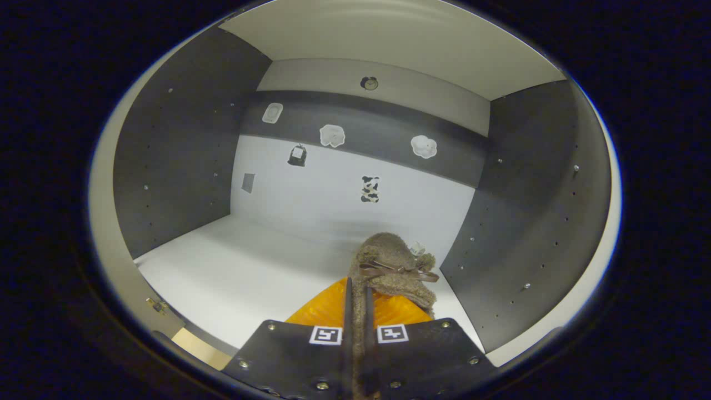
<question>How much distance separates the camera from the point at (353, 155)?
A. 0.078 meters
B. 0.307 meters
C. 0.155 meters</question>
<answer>B</answer>
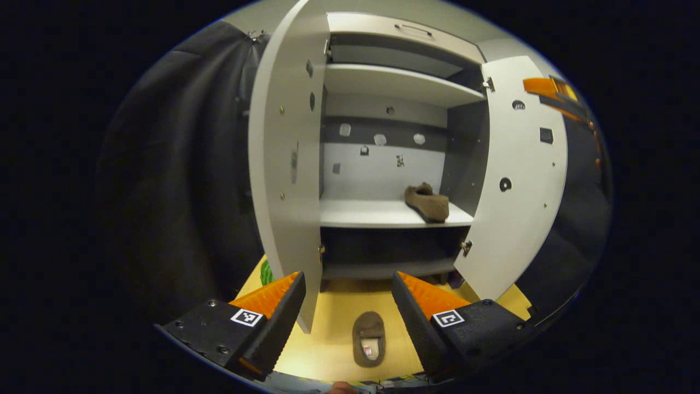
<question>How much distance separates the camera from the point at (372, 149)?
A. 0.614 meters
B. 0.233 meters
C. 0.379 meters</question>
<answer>A</answer>
